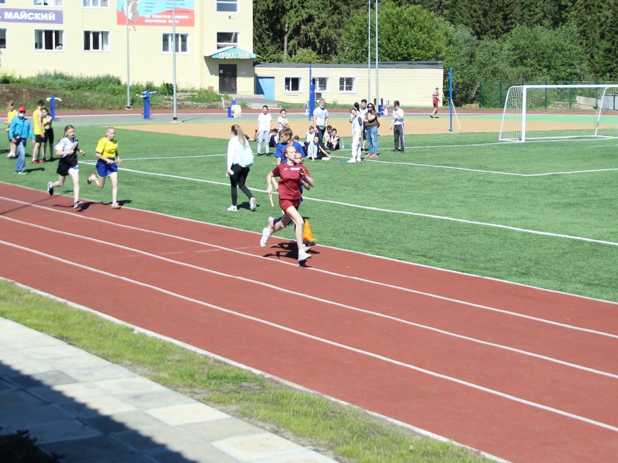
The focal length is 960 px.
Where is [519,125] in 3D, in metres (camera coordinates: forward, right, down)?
(50.11, 11.11, -5.60)

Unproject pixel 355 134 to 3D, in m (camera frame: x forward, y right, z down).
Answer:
(30.03, 1.46, -3.04)

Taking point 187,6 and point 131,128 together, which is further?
point 187,6

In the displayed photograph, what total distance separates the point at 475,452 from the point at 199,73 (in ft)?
224

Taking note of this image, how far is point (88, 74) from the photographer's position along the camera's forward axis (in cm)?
7110

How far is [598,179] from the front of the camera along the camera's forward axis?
26.2 metres

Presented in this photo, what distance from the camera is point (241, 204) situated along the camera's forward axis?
71.1 ft

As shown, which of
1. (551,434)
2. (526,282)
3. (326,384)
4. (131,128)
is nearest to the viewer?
(551,434)

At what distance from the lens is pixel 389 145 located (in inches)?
1474

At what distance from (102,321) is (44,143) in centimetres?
2310

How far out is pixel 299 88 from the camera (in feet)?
243

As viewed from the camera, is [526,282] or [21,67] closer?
[526,282]

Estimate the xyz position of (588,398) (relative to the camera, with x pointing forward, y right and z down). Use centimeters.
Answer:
(878, 259, 155)

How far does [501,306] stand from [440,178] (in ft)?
47.5

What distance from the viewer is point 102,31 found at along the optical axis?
7116 cm

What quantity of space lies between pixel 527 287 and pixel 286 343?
4.27m

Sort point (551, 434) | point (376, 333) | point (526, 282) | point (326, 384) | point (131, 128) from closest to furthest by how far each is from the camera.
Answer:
point (551, 434), point (326, 384), point (376, 333), point (526, 282), point (131, 128)

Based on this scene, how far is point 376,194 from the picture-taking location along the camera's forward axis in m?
23.3

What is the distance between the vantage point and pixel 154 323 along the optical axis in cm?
1169

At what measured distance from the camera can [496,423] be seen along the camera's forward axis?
8165 mm

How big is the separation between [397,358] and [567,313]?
9.70 feet

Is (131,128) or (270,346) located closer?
(270,346)

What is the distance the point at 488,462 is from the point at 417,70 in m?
69.8
